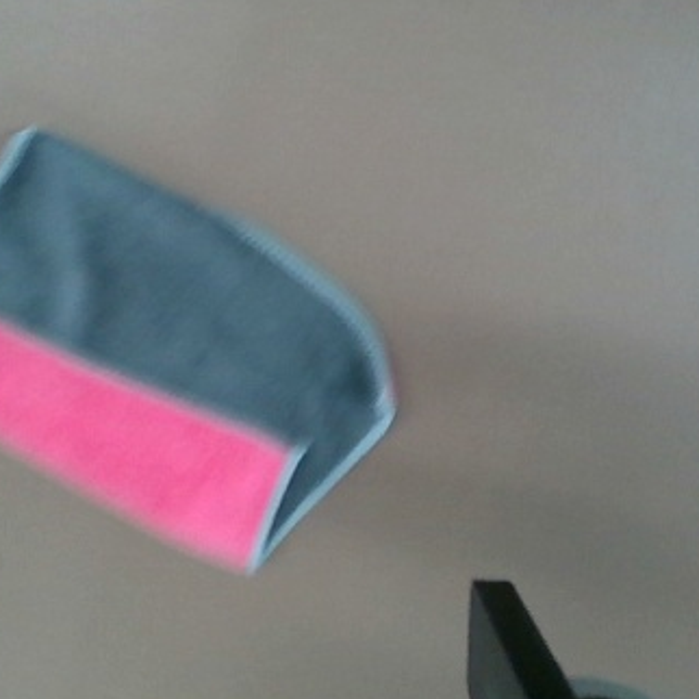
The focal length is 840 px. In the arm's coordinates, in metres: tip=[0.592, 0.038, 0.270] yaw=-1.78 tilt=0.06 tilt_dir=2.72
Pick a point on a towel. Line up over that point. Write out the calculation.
Towel: pixel (133, 394)
Going straight down, the gripper lands at: (266, 312)
Error right in the picture ≈ -0.072 m
Error up in the picture ≈ -0.043 m
Picture right, in the arm's axes = (cos(yaw), sin(yaw)) = (cos(-1.78), sin(-1.78)) = (-0.208, -0.978)
Picture up, in the arm's axes = (-sin(yaw), cos(yaw)) = (0.978, -0.208)
Move = error right × picture right + error up × picture up = -0.072 × (-0.208, -0.978) + (-0.043) × (0.978, -0.208) = (-0.027, 0.079) m
Goal = tip + move = (0.592, 0.038) + (-0.027, 0.079) = (0.565, 0.117) m
Length of the move = √((-0.027)² + 0.079²) = 0.083 m
Lined up already (within 0.02 m)? 0.083 ≥ 0.02, so no
